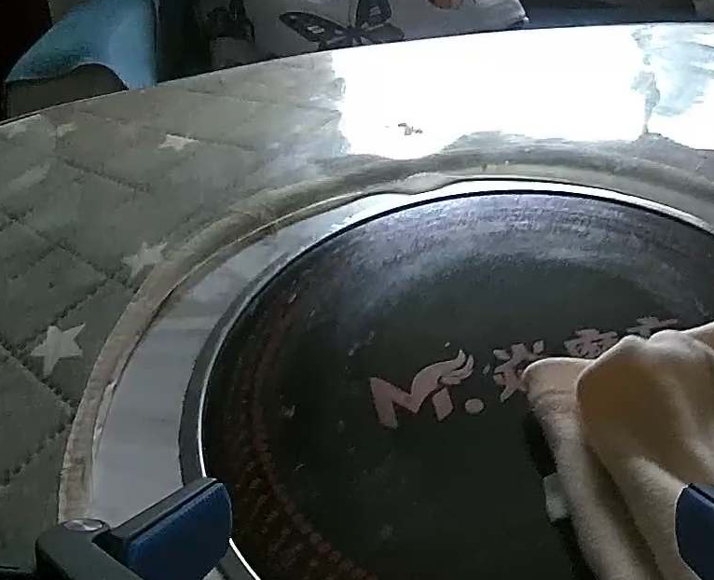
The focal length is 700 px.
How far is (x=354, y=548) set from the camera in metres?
0.186

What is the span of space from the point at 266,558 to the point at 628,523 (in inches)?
3.97

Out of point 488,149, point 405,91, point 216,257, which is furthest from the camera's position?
point 405,91

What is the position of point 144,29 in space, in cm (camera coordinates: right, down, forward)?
(-45.3, -53.5, 132.2)

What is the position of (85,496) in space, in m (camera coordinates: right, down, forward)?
(-0.090, 0.065, 0.206)

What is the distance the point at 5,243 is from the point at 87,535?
0.289 meters

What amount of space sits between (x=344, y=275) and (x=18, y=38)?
2034mm

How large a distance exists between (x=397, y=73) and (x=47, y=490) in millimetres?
346

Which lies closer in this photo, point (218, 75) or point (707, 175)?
point (707, 175)

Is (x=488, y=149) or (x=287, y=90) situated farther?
(x=287, y=90)

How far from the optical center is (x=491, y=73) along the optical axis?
43.8 centimetres

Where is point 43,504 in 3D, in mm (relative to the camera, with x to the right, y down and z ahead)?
(-105, 68, 204)

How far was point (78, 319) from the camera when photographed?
0.914ft

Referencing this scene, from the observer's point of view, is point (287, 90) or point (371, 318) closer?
point (371, 318)

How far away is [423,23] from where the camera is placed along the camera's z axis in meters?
1.377

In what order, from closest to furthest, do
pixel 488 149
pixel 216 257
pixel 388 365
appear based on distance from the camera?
pixel 388 365 < pixel 216 257 < pixel 488 149

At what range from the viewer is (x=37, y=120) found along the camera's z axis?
478 millimetres

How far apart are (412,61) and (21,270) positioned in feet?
0.969

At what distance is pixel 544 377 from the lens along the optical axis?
0.677 feet

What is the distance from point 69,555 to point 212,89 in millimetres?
423

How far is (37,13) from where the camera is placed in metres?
1.754

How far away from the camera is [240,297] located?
0.919ft

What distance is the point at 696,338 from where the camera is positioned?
0.659 feet
